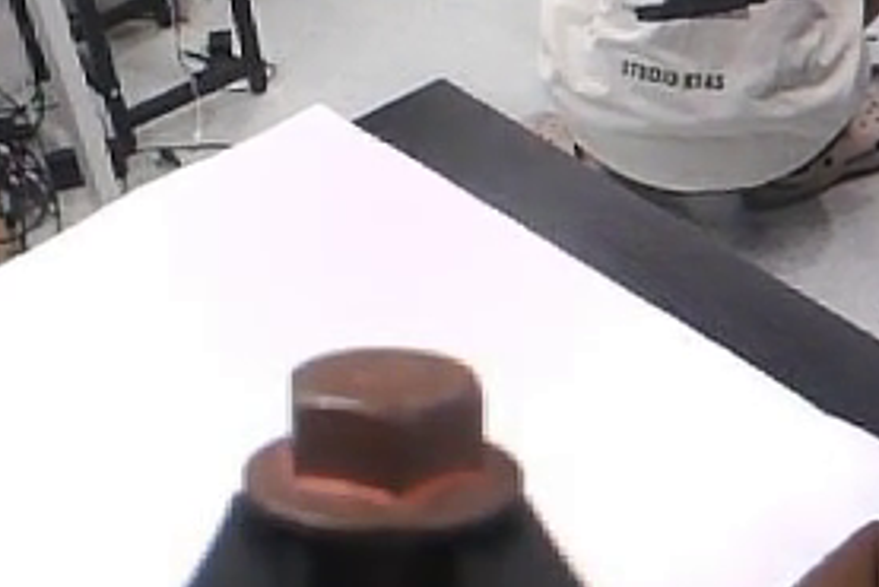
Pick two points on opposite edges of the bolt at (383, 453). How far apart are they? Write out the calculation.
Physical span ≈ 1.3 cm
Edge pixels: (383, 350), (383, 528)
Span in pixels = 528 - 350 = 178 px
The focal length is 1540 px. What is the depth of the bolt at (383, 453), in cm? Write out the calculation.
Depth = focal length * physical span / span in pixels = 1540 * 1.3 / 178 = 11.2 cm
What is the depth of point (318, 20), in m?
2.695
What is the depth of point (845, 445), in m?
0.687
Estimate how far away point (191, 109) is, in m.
2.517
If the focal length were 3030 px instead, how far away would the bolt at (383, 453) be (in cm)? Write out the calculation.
Depth = focal length * physical span / span in pixels = 3030 * 1.3 / 178 = 22.1 cm
